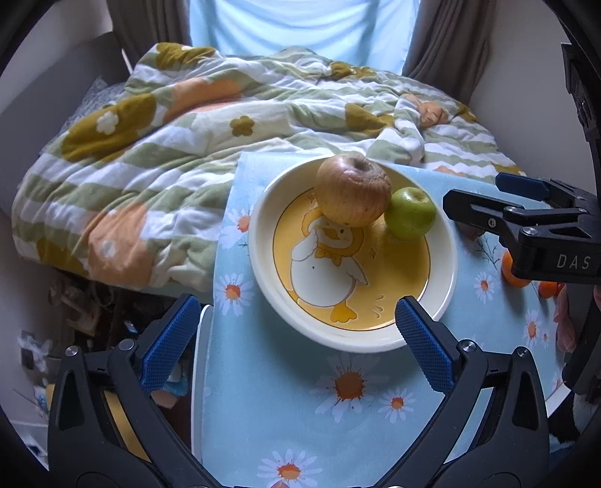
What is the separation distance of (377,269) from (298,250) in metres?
0.076

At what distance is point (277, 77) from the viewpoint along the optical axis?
0.687 metres

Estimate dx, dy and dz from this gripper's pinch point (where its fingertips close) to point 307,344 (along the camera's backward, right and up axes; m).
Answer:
(-0.045, 0.008, -0.060)

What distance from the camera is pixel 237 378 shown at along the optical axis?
154 mm

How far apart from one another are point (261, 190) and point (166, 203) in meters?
0.324

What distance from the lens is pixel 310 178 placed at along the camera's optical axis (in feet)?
0.786

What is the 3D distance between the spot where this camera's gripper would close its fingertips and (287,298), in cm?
5.4

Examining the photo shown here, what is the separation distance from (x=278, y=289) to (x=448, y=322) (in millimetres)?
175

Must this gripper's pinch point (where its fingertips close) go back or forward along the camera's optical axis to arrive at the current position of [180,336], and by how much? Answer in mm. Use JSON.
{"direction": "back", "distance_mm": 47}

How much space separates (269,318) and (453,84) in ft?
5.269

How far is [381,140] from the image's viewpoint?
497 millimetres

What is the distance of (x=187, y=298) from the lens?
9.7cm

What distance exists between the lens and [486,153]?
628mm

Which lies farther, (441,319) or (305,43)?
(305,43)

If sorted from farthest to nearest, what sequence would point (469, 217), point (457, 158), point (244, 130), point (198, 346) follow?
point (457, 158), point (244, 130), point (198, 346), point (469, 217)

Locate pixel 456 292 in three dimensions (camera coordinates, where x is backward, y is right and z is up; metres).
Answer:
(-0.203, 0.171, -0.069)

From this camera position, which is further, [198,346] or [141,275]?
[141,275]

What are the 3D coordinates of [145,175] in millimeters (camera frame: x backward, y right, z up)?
(-487, -393, 139)

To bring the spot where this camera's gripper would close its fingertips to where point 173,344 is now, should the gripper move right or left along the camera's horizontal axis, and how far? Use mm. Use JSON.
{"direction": "left", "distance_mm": 51}

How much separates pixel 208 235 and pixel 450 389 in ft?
1.370

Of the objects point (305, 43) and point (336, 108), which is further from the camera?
point (305, 43)

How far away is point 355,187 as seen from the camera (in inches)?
7.02

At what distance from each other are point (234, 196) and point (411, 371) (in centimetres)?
25.3

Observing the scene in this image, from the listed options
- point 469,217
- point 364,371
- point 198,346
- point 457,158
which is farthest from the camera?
point 457,158

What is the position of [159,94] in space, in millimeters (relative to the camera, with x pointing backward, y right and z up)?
(-509, -415, 404)

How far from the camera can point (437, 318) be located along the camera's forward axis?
0.154 metres

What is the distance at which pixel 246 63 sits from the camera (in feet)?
1.975
